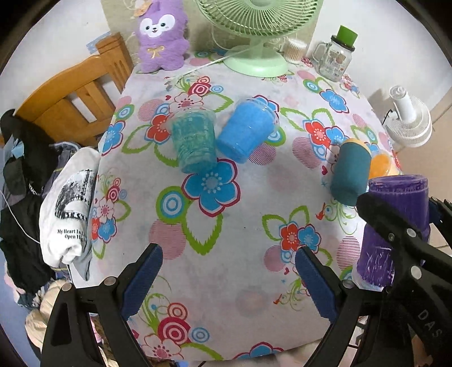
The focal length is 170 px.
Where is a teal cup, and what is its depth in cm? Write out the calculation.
Position in the image: (195, 141)
Endpoints: (174, 147), (215, 135)
Size in pixels = sqrt((215 - 174)^2 + (147 - 135)^2) = 43 px
Actual size: about 5.9 cm
Depth = focal length * actual size / size in pixels = 170 * 5.9 / 43 = 23.3 cm
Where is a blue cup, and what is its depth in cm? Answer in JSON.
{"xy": [244, 131], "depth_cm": 22.1}
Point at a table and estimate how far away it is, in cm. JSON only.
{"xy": [254, 305], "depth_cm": 20.8}
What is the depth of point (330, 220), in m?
0.245
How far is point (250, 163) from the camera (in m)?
0.269
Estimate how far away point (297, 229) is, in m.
0.241
